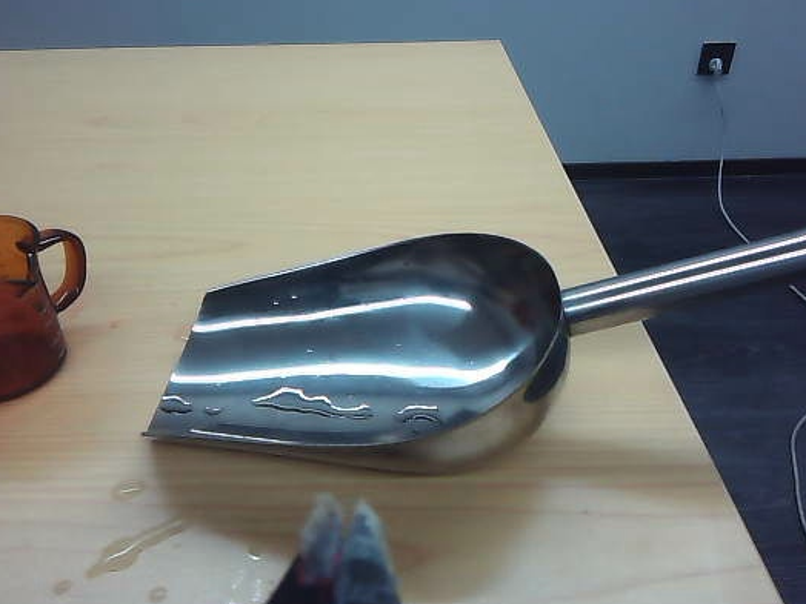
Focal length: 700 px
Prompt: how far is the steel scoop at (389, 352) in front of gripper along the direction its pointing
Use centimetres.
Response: The steel scoop at (389, 352): 17.0 centimetres.

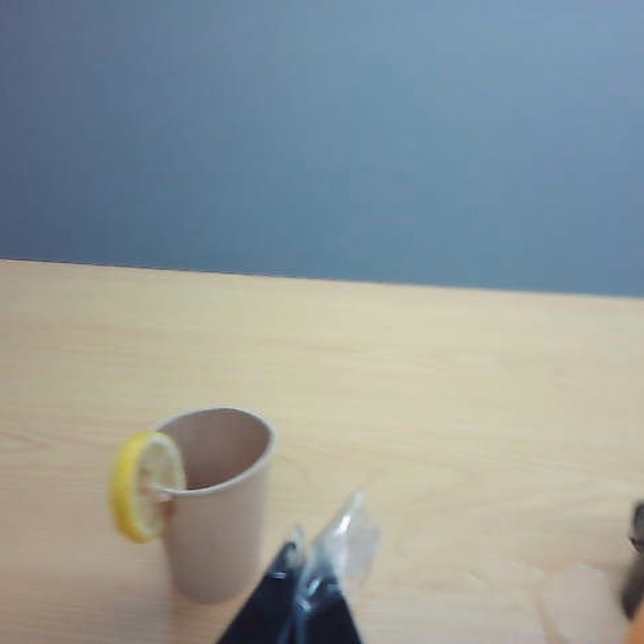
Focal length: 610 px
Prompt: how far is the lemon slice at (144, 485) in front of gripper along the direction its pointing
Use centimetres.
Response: The lemon slice at (144, 485): 15.7 centimetres.

